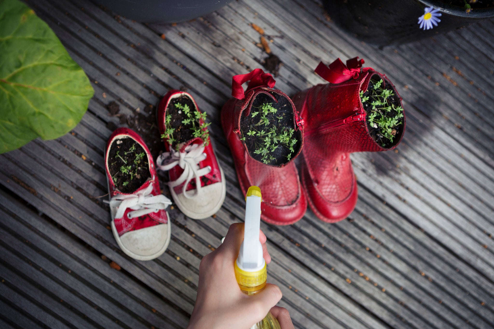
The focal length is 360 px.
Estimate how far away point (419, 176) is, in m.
0.516
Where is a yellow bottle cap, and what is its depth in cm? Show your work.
Location: (251, 277)
Endpoints: (235, 276), (267, 278)
Span in pixels = sqrt((267 - 235)^2 + (278 - 276)^2) = 32 px
True span: about 2.6 cm
Depth = focal length * true span / span in pixels = 360 * 2.6 / 32 = 29.2 cm
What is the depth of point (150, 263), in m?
0.459
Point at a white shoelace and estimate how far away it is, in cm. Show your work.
Location: (139, 203)
Endpoints: (105, 202), (170, 200)
Span in pixels = sqrt((170 - 105)^2 + (202 - 200)^2) = 65 px
True span: about 7.9 cm
Depth = focal length * true span / span in pixels = 360 * 7.9 / 65 = 43.8 cm
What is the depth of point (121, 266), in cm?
45.7
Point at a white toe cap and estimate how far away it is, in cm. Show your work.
Location: (202, 200)
Endpoints: (180, 209), (225, 192)
Span in pixels = sqrt((225 - 180)^2 + (209 - 192)^2) = 48 px
True span: about 6.2 cm
Depth = focal length * true span / span in pixels = 360 * 6.2 / 48 = 46.5 cm
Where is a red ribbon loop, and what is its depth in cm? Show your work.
Location: (340, 70)
Endpoints: (315, 72), (361, 66)
Span in pixels = sqrt((361 - 315)^2 + (72 - 66)^2) = 46 px
True span: about 5.0 cm
Depth = focal length * true span / span in pixels = 360 * 5.0 / 46 = 39.1 cm
